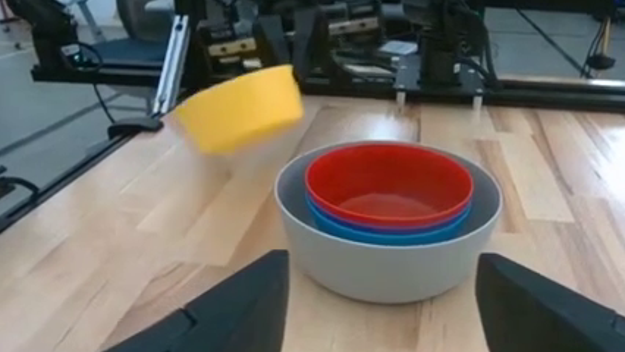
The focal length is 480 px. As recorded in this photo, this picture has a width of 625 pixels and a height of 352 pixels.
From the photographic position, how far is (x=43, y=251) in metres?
0.377

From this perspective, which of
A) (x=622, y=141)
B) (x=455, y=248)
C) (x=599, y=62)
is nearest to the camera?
(x=455, y=248)

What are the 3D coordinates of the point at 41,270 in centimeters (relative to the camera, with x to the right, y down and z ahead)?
(-19.4, 6.8, 35.4)

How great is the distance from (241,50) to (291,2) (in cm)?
7.1

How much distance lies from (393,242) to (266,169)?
0.788 feet

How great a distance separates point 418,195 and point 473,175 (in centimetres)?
4.5

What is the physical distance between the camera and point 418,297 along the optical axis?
0.294 meters

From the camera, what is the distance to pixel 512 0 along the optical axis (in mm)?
924

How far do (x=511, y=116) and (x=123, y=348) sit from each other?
25.22 inches

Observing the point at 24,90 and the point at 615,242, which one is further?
the point at 24,90

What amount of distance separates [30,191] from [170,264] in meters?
0.221

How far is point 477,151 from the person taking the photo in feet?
1.721

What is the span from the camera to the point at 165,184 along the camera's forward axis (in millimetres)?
471

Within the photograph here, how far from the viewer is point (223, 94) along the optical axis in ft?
1.277

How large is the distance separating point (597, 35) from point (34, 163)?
8.028ft

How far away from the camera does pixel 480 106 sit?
648 millimetres

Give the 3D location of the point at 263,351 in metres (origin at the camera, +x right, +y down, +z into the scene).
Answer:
(-0.008, 0.031, 0.084)

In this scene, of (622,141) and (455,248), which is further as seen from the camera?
(622,141)

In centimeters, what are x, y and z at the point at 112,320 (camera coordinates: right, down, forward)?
(-12.6, 9.1, 30.7)

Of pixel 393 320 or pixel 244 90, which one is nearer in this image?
pixel 393 320

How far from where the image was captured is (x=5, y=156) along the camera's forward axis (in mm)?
2517

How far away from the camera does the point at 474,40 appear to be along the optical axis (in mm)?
638

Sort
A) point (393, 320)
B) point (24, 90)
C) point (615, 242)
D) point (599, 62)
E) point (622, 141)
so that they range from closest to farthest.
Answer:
1. point (393, 320)
2. point (615, 242)
3. point (622, 141)
4. point (599, 62)
5. point (24, 90)
